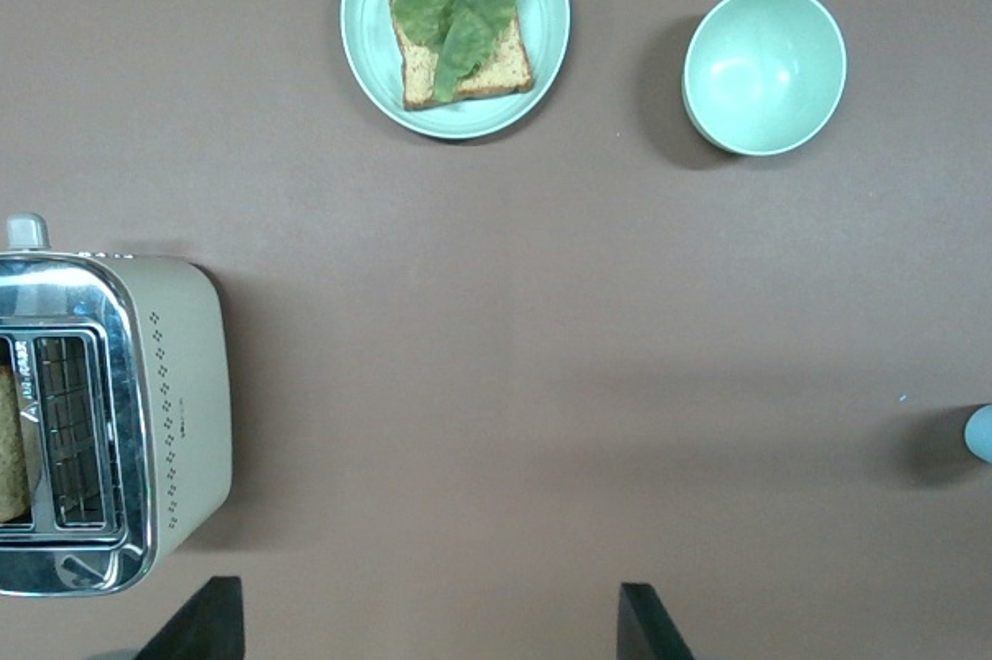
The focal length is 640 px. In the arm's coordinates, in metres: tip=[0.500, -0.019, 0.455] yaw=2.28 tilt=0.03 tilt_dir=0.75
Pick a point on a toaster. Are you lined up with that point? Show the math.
Toaster: pixel (110, 337)
Spot straight below the gripper: (461, 386)
Gap right in the picture: about -0.237 m
Gap up in the picture: about 0.062 m
Picture right, in the arm's axes = (cos(yaw), sin(yaw)) = (cos(2.28), sin(2.28)) = (-0.651, 0.759)
Picture up, in the arm's axes = (-sin(yaw), cos(yaw)) = (-0.759, -0.651)
Move = gap right * picture right + gap up * picture up = -0.237 * (-0.651, 0.759) + 0.062 * (-0.759, -0.651) = (0.107, -0.220) m
Goal = tip + move = (0.500, -0.019) + (0.107, -0.220) = (0.607, -0.239) m
Distance to move = sqrt(0.107^2 + (-0.220)^2) = 0.245 m
Lined up (within 0.02 m)? 0.245 >= 0.02, so no
